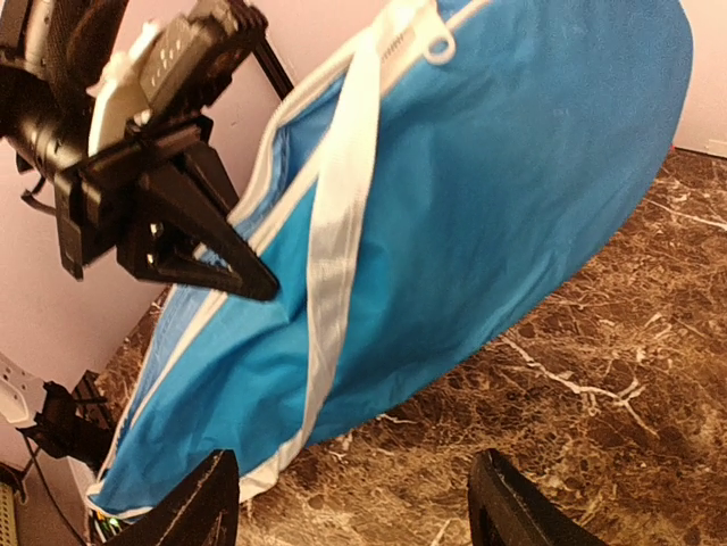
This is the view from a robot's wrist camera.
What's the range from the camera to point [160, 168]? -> 6.1 inches
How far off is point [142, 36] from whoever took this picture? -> 4.5 inches
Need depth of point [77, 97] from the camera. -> 6.3 inches
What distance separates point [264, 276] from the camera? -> 6.9 inches
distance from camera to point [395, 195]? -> 5.5 inches
